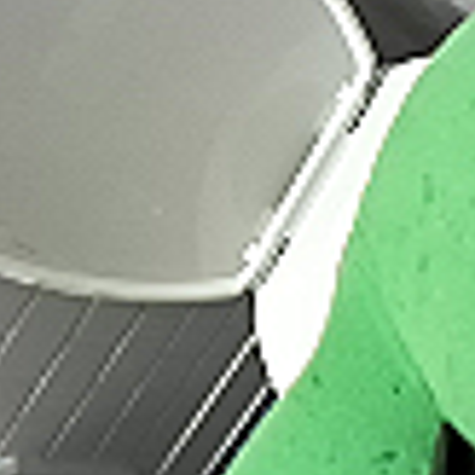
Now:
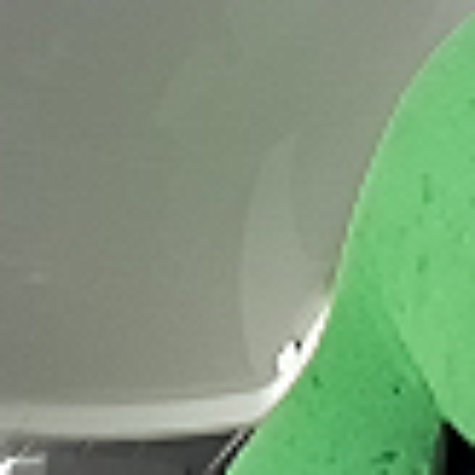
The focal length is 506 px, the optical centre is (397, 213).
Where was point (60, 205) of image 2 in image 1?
[126, 151]
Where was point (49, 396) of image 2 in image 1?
[110, 274]
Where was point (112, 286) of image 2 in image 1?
[149, 203]
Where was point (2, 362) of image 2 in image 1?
[86, 249]
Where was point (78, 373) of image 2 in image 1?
[127, 259]
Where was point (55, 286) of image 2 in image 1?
[118, 201]
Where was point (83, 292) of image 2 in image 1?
[133, 206]
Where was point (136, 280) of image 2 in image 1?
[162, 200]
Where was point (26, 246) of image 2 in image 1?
[106, 175]
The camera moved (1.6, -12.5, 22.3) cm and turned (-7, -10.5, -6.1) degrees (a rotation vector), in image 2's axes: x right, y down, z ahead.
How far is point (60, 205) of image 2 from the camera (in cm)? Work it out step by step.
Match in image 1: (126, 151)
Lens distortion: small
Corrected for the turn = (126, 151) rotated by (7, 10.5, 6.1) degrees = (241, 72)
Parallax in x = 241 - 60 = 181 px
Pixels from centre = 241 - 397 = -156 px
Depth = (focal length * move right - pixels from centre * move ahead) / parallax = (506 * 1.6 - (-156) * 22.3) / 181 = (809.6 - (-3478.8)) / 181 = 4288.4 / 181 = 23.7 cm
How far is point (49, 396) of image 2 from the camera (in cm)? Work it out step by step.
Match in image 1: (110, 274)
Lens distortion: small
Corrected for the turn = (110, 274) rotated by (7, 10.5, 6.1) degrees = (222, 186)
Parallax in y = 186 - 396 = -210 px
Pixels from centre = 186 - 213 = -27 px
Depth = (focal length * move down - pixels from centre * move ahead) / parallax = (506 * (-12.5) - (-27) * 22.3) / (-210) = (-6325 - (-602.1)) / (-210) = -5722.9 / (-210) = 27.3 cm
